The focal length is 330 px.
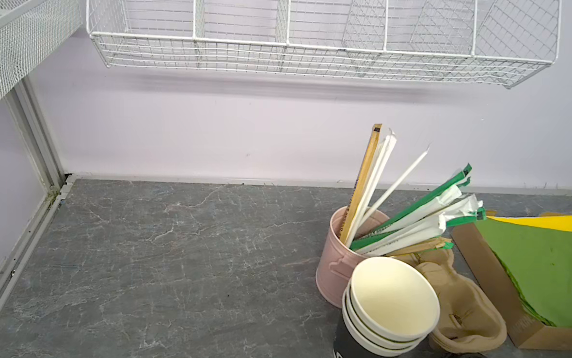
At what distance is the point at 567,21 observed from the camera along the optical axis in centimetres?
61.2

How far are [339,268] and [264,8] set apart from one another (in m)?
0.381

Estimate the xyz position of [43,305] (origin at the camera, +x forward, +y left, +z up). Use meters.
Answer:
(0.415, 0.344, -0.168)

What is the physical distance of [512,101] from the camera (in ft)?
2.249

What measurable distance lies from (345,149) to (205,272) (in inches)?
14.68

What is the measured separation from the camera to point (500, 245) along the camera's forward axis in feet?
1.842

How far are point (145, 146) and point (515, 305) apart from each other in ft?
2.164

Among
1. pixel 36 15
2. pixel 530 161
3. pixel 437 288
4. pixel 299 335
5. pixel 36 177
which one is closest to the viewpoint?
pixel 36 15

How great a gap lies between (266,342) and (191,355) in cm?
10.2

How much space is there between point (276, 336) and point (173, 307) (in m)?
0.151

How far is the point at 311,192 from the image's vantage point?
680 millimetres

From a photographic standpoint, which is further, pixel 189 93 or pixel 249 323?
pixel 189 93

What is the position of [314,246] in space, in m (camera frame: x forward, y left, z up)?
(0.574, -0.046, -0.112)

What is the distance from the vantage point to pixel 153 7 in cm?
49.7

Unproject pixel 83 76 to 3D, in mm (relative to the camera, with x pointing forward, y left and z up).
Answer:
(542, 355, 166)

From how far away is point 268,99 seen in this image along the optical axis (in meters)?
0.614

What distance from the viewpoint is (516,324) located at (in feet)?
1.607

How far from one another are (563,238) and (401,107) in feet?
1.098

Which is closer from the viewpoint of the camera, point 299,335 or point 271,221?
point 299,335

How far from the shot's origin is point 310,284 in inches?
20.28

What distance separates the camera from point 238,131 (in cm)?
64.3

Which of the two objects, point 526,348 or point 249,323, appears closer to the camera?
point 249,323

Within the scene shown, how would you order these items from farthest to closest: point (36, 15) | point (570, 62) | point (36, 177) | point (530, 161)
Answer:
point (530, 161)
point (570, 62)
point (36, 177)
point (36, 15)
